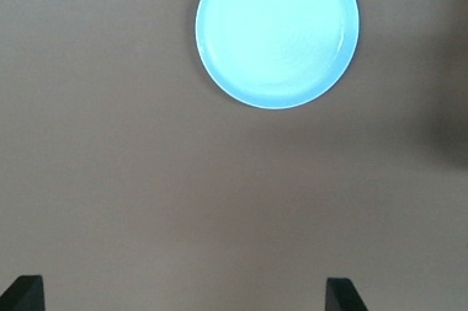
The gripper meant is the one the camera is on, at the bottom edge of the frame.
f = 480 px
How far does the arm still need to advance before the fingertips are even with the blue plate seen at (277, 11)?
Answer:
Around 0.406m forward.
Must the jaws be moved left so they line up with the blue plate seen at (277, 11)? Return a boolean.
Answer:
False
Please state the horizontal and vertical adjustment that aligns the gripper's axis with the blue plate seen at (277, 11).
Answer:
Go 0.083m right and 0.159m up.
